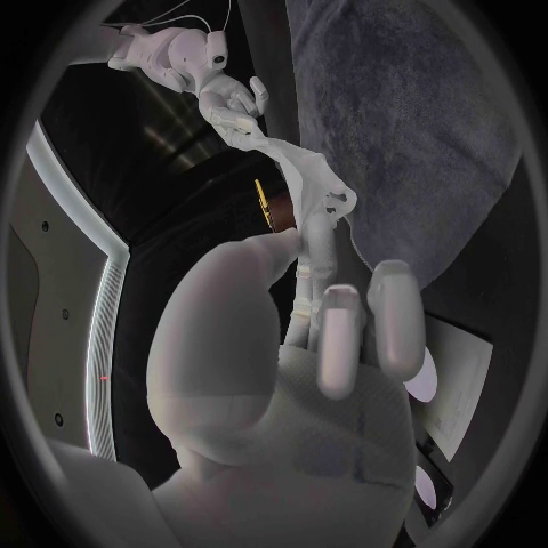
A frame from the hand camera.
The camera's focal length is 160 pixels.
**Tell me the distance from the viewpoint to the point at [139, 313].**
31.5 inches

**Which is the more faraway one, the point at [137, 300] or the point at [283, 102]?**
the point at [137, 300]

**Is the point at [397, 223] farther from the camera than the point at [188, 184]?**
no

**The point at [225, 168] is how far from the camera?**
40.8 inches

